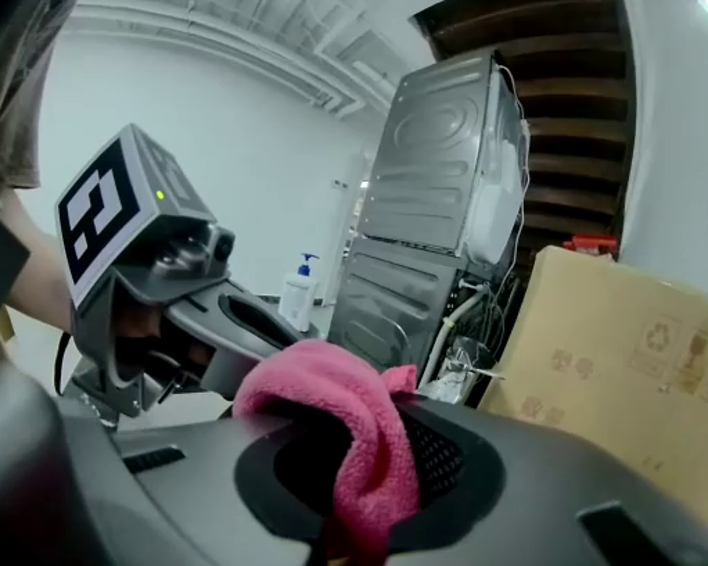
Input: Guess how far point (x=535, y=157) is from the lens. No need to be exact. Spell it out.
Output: One hundred seven centimetres
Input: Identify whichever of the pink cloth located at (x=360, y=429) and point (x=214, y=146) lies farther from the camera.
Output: Point (x=214, y=146)
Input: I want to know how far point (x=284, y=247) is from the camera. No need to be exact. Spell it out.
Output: Two hundred eighteen centimetres
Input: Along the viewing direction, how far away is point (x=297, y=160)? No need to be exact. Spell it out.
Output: One hundred ninety-six centimetres
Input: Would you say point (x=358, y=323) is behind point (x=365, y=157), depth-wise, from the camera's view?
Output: No
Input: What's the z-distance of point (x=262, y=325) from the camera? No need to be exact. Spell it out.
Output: Fifteen centimetres
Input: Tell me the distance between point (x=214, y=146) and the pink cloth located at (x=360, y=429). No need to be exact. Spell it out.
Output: Two hundred twenty-seven centimetres
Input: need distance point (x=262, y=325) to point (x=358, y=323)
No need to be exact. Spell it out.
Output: Seventy centimetres
